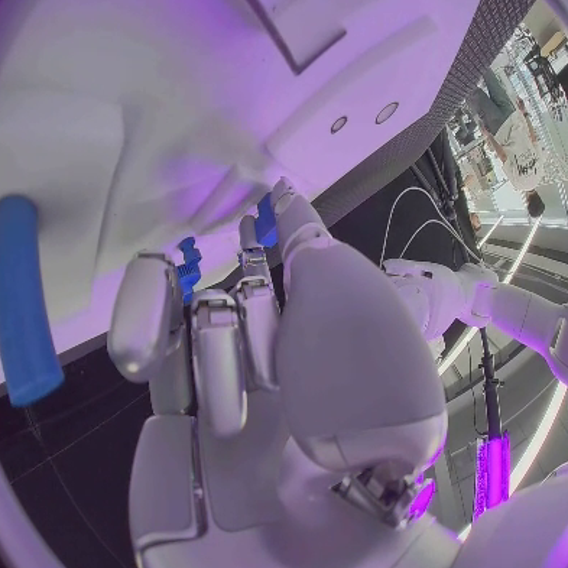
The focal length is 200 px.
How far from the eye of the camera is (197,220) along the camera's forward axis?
12.3cm

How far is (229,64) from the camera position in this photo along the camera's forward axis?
48 millimetres

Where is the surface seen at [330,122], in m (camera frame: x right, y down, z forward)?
(0.027, -0.077, 0.098)

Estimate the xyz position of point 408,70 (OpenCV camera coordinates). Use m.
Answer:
(0.076, -0.107, 0.076)

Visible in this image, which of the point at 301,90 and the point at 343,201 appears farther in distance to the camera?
the point at 343,201

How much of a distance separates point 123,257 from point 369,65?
0.552 feet

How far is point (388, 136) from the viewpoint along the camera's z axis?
17.2cm

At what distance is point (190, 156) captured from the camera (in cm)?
7.6

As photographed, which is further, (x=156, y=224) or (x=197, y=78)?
(x=156, y=224)

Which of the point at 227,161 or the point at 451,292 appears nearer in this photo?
the point at 227,161

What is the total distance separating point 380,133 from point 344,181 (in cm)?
11.6

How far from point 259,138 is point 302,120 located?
2.5cm

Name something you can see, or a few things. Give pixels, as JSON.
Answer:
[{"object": "blue rod", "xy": [23, 301]}]

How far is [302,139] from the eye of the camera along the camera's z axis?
102 mm

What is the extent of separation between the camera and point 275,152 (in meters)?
0.10

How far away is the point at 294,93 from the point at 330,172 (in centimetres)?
11.3

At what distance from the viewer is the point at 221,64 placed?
4.7cm

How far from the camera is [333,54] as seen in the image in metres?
0.06
